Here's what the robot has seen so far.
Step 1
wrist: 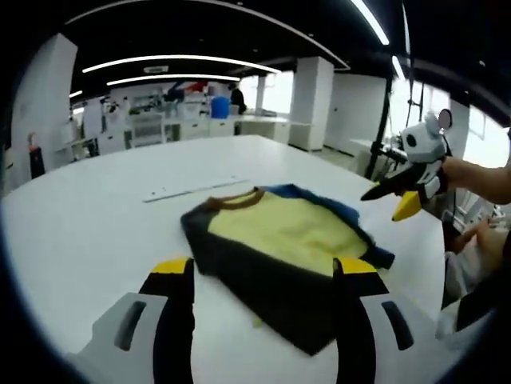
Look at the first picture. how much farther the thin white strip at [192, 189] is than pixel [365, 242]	16.5 centimeters
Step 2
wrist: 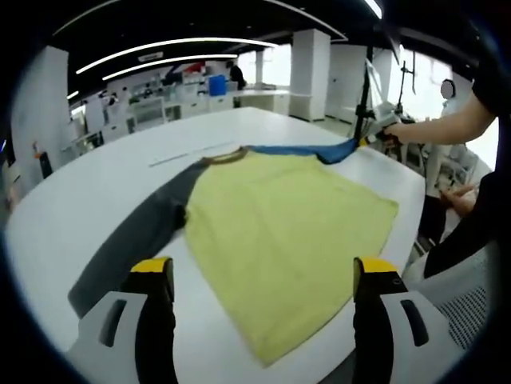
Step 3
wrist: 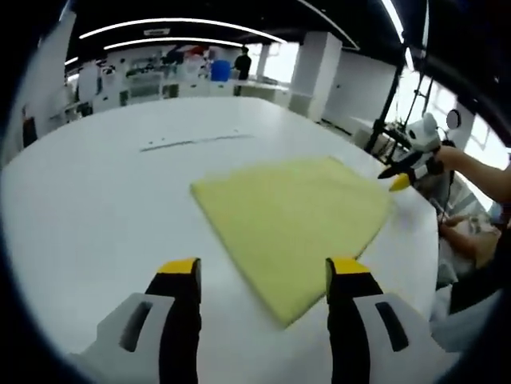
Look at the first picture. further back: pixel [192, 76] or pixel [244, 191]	Pixel [192, 76]
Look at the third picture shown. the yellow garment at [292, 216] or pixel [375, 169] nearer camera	The yellow garment at [292, 216]
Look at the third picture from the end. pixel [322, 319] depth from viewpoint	13.8 centimeters
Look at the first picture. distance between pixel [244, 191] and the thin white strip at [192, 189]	13.2 centimeters
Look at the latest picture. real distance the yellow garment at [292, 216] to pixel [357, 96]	503.4 centimeters
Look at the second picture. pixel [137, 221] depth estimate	24.1 centimeters
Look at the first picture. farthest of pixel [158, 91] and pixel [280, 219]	Pixel [158, 91]
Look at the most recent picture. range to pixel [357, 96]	366.7 centimeters
